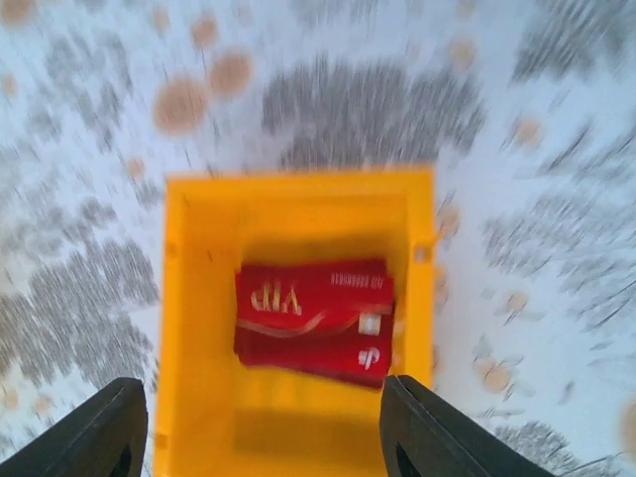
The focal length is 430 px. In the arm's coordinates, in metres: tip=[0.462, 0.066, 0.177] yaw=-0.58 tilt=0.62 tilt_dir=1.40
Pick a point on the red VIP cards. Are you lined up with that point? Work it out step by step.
Red VIP cards: at (314, 315)
Spot straight below the gripper: (344, 339)
Gap right in the picture ≈ -0.015 m
Gap up in the picture ≈ 0.013 m
Picture right, in the arm's axes = (cos(yaw), sin(yaw)) = (cos(-0.58), sin(-0.58)) = (0.836, -0.548)
Picture up, in the arm's axes = (-sin(yaw), cos(yaw)) = (0.548, 0.836)
Move = gap right × picture right + gap up × picture up = -0.015 × (0.836, -0.548) + 0.013 × (0.548, 0.836) = (-0.005, 0.019) m
New position = tip + move = (0.462, 0.066) + (-0.005, 0.019) = (0.457, 0.085) m
Length of the move = √((-0.005)² + 0.019²) = 0.01965 m
Lined up (within 0.02 m)? 0.01965 < 0.02, so yes
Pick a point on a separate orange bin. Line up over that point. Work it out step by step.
Separate orange bin: at (294, 192)
Spot straight below the gripper: (344, 339)
Gap right in the picture ≈ -0.013 m
Gap up in the picture ≈ 0.067 m
Picture right, in the arm's axes = (cos(yaw), sin(yaw)) = (cos(-0.58), sin(-0.58)) = (0.836, -0.548)
Picture up, in the arm's axes = (-sin(yaw), cos(yaw)) = (0.548, 0.836)
Move = gap right × picture right + gap up × picture up = -0.013 × (0.836, -0.548) + 0.067 × (0.548, 0.836) = (0.026, 0.063) m
New position = tip + move = (0.462, 0.066) + (0.026, 0.063) = (0.488, 0.129) m
Length of the move = √(0.026² + 0.063²) = 0.068 m
Lined up to begin with (within 0.02 m)? 0.068 ≥ 0.02, so no
